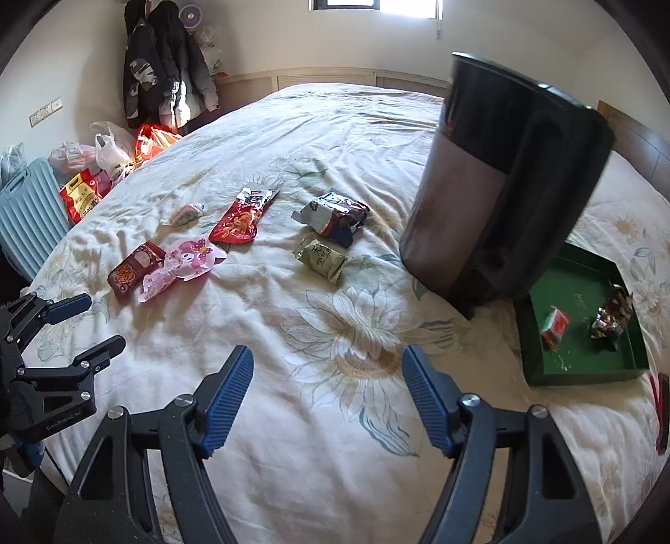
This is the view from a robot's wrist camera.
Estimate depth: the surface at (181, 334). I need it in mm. 216 millimetres
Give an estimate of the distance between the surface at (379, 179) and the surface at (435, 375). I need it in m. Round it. 0.37 metres
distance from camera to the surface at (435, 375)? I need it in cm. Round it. 9 centimetres
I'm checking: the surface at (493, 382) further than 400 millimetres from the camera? no
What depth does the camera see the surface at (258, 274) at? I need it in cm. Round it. 26 centimetres
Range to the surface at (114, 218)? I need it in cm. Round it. 36 centimetres
